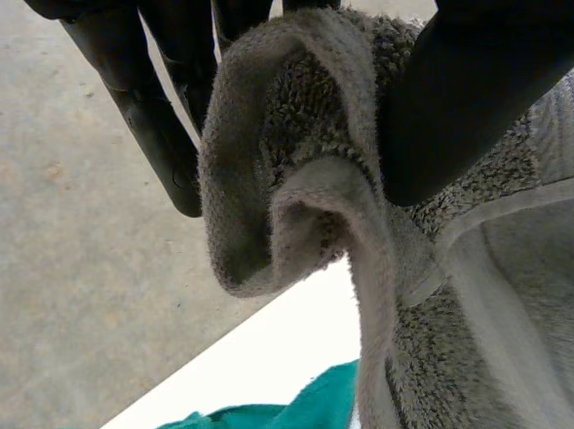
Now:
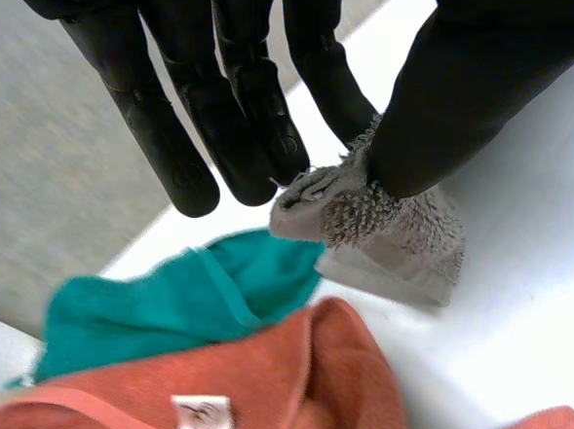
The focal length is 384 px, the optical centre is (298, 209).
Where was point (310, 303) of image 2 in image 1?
out of view
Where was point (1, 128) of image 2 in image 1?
[63, 264]
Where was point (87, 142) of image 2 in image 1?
[132, 283]
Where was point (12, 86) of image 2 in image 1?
[83, 228]
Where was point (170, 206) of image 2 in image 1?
[195, 357]
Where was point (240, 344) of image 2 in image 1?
out of view
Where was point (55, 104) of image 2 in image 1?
[113, 247]
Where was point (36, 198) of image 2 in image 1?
[71, 332]
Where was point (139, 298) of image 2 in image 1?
out of view
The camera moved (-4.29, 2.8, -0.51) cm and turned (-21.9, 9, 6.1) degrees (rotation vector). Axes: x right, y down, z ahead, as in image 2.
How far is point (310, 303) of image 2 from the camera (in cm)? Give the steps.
Match in image 1: out of view, so can't triangulate
Estimated depth ≈ 37.4 cm
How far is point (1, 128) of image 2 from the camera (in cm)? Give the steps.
Match in image 1: (63, 264)
Lens distortion: small
Without the rotation = (63, 264) rotated by (21.9, -9, -6.1) degrees = (-31, 145)
Shift in x = -31 - 1 = -32 px
Pixels from centre = -31 - 298 = -329 px
Depth = (focal length × move right - pixels from centre × move ahead) / shift = (384 × (-4.29) - (-329) × (-0.51)) / (-32) = (-1647.36 - 167.79) / (-32) = -1815.15 / (-32) = 56.7 cm
